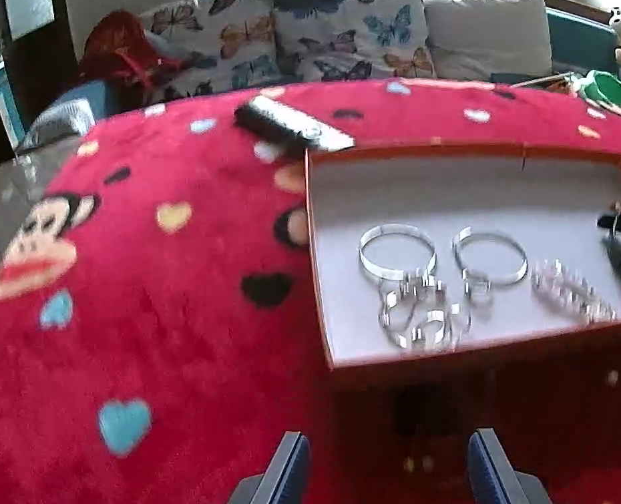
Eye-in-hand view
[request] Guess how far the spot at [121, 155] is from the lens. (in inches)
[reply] Close to 16.1in.
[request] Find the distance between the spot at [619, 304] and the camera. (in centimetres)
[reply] About 20.8cm from the camera.
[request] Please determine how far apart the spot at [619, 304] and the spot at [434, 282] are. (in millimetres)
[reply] That's roughly 126mm.
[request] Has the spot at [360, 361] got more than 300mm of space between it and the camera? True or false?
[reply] false
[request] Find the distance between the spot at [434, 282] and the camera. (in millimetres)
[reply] 235mm.
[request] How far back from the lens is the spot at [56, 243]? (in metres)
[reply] It's roughly 0.304m from the lens.
